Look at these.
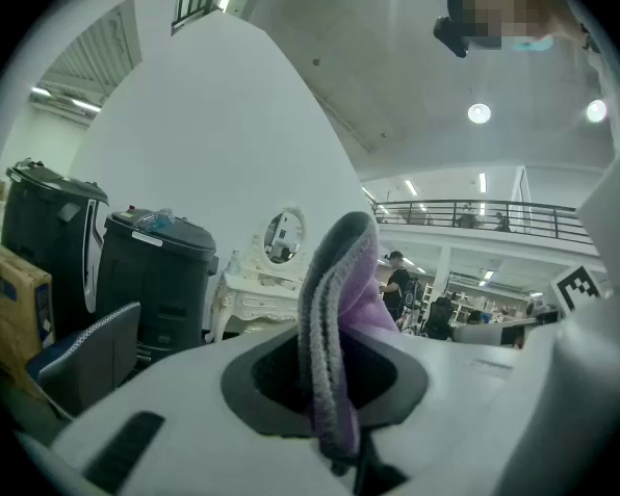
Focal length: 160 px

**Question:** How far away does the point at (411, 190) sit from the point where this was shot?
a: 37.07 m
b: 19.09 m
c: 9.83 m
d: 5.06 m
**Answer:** d: 5.06 m

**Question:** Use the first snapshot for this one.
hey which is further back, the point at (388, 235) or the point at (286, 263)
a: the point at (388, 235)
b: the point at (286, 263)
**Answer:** a: the point at (388, 235)

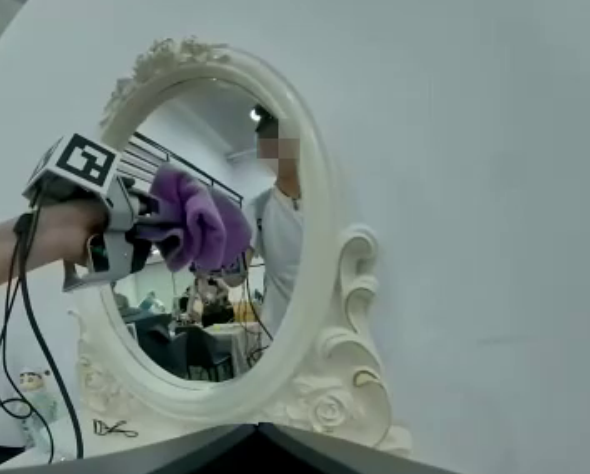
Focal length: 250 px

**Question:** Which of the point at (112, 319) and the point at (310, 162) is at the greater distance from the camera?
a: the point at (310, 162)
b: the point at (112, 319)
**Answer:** b: the point at (112, 319)

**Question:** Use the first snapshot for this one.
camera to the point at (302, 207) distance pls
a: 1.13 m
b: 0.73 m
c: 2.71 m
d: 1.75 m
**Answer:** d: 1.75 m

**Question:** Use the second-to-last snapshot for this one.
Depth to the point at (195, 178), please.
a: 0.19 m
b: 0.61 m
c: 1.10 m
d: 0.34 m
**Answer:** c: 1.10 m

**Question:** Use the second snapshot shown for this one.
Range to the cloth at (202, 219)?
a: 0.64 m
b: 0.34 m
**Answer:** b: 0.34 m

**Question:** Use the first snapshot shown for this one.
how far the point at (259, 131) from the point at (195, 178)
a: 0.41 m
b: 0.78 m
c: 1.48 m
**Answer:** b: 0.78 m

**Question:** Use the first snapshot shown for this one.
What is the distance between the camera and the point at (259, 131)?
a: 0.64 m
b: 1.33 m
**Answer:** b: 1.33 m

